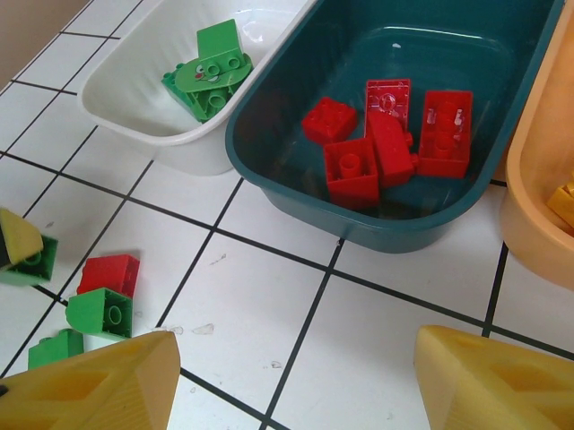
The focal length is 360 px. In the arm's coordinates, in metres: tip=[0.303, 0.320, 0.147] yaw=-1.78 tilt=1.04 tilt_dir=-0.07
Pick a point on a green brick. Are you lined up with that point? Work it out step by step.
Green brick: pixel (56, 348)
Spot straight below the gripper: (348, 398)
Offset right in the image ≈ -0.199 m
Offset up in the image ≈ 0.036 m
Image right, in the arm's axes = (cos(yaw), sin(yaw)) = (cos(-1.78), sin(-1.78)) = (-0.208, -0.978)
Image up, in the arm's axes = (-sin(yaw), cos(yaw)) = (0.978, -0.208)
Move = offset right · image right + offset up · image up = -0.199 · (-0.208, -0.978) + 0.036 · (0.978, -0.208) = (0.077, 0.187) m
Target = tip + move = (0.303, 0.320) + (0.077, 0.187) = (0.380, 0.507) m
Distance to move = √(0.077² + 0.187²) = 0.202 m
Lined up (within 0.02 m)? 0.202 ≥ 0.02, so no
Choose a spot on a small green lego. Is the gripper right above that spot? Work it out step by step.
Small green lego: pixel (32, 270)
Spot straight below the gripper: (348, 398)
Offset right in the image ≈ -0.193 m
Offset up in the image ≈ 0.076 m
Image right, in the arm's axes = (cos(yaw), sin(yaw)) = (cos(-1.78), sin(-1.78)) = (-0.208, -0.978)
Image up, in the arm's axes = (-sin(yaw), cos(yaw)) = (0.978, -0.208)
Move = offset right · image right + offset up · image up = -0.193 · (-0.208, -0.978) + 0.076 · (0.978, -0.208) = (0.114, 0.173) m
Target = tip + move = (0.303, 0.320) + (0.114, 0.173) = (0.417, 0.493) m
Distance to move = √(0.114² + 0.173²) = 0.207 m
Lined up (within 0.02 m)? 0.207 ≥ 0.02, so no
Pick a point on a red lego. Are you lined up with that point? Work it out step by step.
Red lego: pixel (332, 121)
Spot straight below the gripper: (348, 398)
Offset right in the image ≈ 0.010 m (measured in the arm's xy plane; from this camera angle, the point appears left of the landing spot)
Offset up in the image ≈ 0.191 m
Image right, in the arm's axes = (cos(yaw), sin(yaw)) = (cos(-1.78), sin(-1.78)) = (-0.208, -0.978)
Image up, in the arm's axes = (-sin(yaw), cos(yaw)) = (0.978, -0.208)
Move = offset right · image right + offset up · image up = 0.010 · (-0.208, -0.978) + 0.191 · (0.978, -0.208) = (0.185, -0.050) m
Target = tip + move = (0.303, 0.320) + (0.185, -0.050) = (0.488, 0.270) m
Distance to move = √(0.185² + (-0.050)²) = 0.192 m
Lined up (within 0.02 m)? 0.192 ≥ 0.02, so no
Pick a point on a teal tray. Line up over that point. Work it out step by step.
Teal tray: pixel (482, 48)
Spot straight below the gripper: (348, 398)
Offset right in the image ≈ 0.142 m
Offset up in the image ≈ 0.260 m
Image right, in the arm's axes = (cos(yaw), sin(yaw)) = (cos(-1.78), sin(-1.78)) = (-0.208, -0.978)
Image up, in the arm's axes = (-sin(yaw), cos(yaw)) = (0.978, -0.208)
Move = offset right · image right + offset up · image up = 0.142 · (-0.208, -0.978) + 0.260 · (0.978, -0.208) = (0.225, -0.193) m
Target = tip + move = (0.303, 0.320) + (0.225, -0.193) = (0.528, 0.127) m
Distance to move = √(0.225² + (-0.193)²) = 0.296 m
Lined up before the move (within 0.02 m)? 0.296 ≥ 0.02, so no
